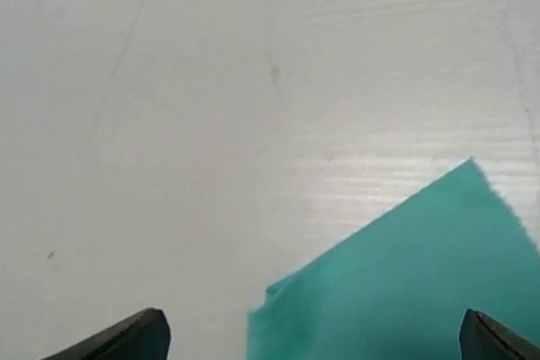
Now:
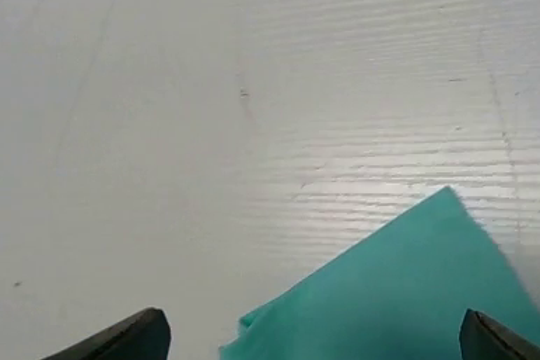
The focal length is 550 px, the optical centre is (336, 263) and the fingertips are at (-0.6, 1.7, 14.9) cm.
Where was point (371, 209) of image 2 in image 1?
[396, 183]
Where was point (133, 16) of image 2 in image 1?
out of view
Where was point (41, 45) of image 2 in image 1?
[77, 26]
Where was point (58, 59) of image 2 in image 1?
[93, 40]
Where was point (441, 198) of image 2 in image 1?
[464, 172]
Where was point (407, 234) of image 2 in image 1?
[431, 206]
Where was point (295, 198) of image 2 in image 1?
[322, 172]
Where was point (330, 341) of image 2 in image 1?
[354, 309]
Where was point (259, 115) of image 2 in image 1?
[288, 93]
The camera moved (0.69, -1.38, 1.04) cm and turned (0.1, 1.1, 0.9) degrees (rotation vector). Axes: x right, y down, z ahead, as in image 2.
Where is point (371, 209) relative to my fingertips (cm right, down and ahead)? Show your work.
Same point in image 1: (396, 183)
Lens distortion: small
Corrected for the turn = (396, 183) rotated by (-0.1, -1.1, -0.9) degrees = (384, 183)
Parallax in y = 183 − 209 = -26 px
Pixels from centre = 183 − 263 = -80 px
Depth = (focal length × move down − pixels from centre × move ahead) ÷ parallax = (550 × (-1.38) − (-80) × 1.04) ÷ (-26) = (-759 − (-83.2)) ÷ (-26) = -675.8 ÷ (-26) = 26.0 cm
Right of the camera = (x − centre x) × depth ÷ focal length = (371 − 336) × 26.0 ÷ 550 = 1.7 cm
Down from the camera = (y − centre y) × depth ÷ focal length = (209 − 263) × 26.0 ÷ 550 = -2.6 cm
Offset = (right, down, depth) − fingertips = (1.7, -2.6, 26.0) − (-0.6, 1.7, 14.9) = (2.3, -4.3, 11.1) cm
Would closing now pinch that exact spot? no
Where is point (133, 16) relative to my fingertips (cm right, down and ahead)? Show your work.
Same point in image 1: out of view, so can't triangulate
Depth ≈ 29.2 cm
Right of the camera ≈ -10.9 cm
Down from the camera ≈ -13.3 cm
Offset = (right, down, depth) − fingertips = (-10.9, -13.3, 29.2) − (-0.6, 1.7, 14.9) = (-10.3, -15.0, 14.3) cm
Would closing now pinch that exact spot? no
